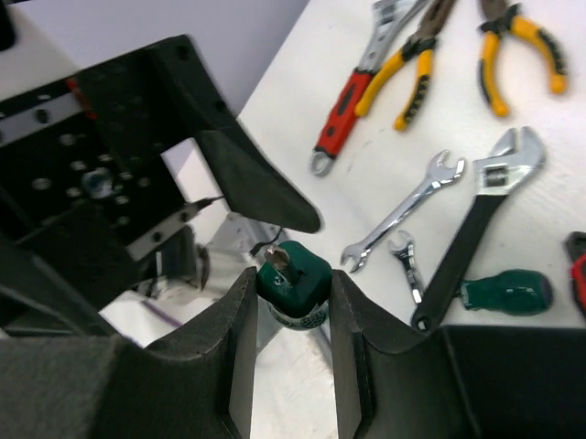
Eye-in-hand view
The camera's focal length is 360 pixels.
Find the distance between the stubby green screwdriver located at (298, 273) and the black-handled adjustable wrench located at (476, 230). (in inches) about 8.2 inches
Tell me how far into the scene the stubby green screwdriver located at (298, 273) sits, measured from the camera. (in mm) about 138 millimetres
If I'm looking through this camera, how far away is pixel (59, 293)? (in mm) about 124 millimetres
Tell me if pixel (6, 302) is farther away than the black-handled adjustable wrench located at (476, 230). no
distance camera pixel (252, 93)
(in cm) about 63.1 centimetres
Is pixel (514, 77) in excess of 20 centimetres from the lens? yes
